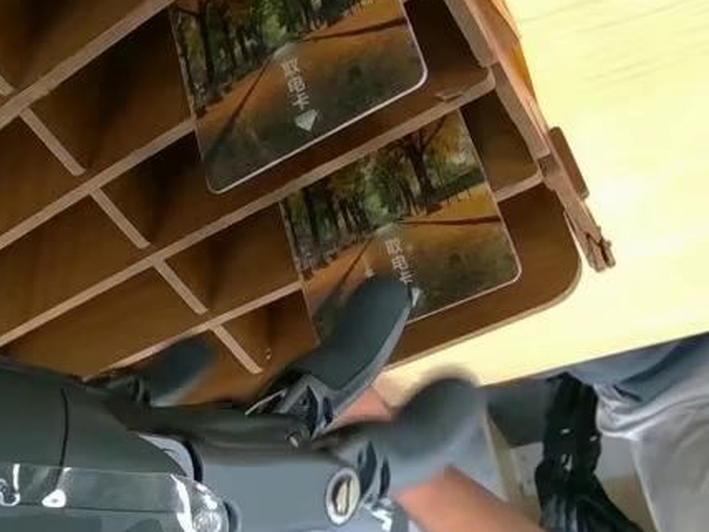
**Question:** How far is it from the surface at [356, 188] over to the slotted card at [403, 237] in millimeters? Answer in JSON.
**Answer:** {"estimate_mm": 16}

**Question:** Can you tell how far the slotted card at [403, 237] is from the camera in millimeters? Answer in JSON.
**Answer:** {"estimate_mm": 156}

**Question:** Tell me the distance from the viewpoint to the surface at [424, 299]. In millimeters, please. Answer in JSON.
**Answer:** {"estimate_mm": 153}

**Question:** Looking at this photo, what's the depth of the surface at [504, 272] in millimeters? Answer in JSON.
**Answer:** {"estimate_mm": 147}

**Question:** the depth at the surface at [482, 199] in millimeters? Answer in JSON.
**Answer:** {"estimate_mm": 151}

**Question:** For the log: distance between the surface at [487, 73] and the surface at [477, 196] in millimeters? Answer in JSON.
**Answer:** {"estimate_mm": 26}

